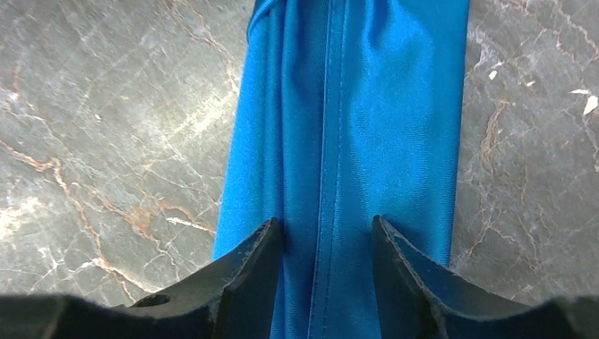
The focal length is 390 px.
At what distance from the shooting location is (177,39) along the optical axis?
0.17m

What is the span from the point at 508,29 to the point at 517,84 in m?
0.02

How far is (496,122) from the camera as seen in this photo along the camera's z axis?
156 mm

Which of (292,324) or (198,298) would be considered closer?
(198,298)

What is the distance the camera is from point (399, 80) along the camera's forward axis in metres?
0.15

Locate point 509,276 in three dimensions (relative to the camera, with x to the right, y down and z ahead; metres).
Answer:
(0.091, 0.046, 0.158)

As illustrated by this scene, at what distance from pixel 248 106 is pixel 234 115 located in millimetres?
14

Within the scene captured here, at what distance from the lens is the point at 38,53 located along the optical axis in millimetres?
179

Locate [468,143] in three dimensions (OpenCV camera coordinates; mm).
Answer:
(71, -11, 158)

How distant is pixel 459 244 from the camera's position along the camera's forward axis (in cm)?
16.0

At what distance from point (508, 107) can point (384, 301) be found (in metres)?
0.10

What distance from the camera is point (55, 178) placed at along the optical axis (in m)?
0.18

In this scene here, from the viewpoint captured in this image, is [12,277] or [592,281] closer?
[592,281]

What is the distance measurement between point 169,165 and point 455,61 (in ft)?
0.42

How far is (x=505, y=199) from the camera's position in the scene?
15.7 centimetres

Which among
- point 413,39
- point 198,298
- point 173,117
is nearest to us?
point 198,298

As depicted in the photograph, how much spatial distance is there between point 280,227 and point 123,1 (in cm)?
11.9

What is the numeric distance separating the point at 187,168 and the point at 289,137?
5.0cm

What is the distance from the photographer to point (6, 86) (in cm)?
18.2

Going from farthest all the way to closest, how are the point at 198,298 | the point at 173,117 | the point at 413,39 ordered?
the point at 173,117
the point at 413,39
the point at 198,298

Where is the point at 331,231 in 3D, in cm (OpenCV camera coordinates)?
(1.3, 2.5, 15.6)

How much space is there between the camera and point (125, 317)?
0.04 metres

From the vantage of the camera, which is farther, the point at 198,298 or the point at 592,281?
the point at 592,281
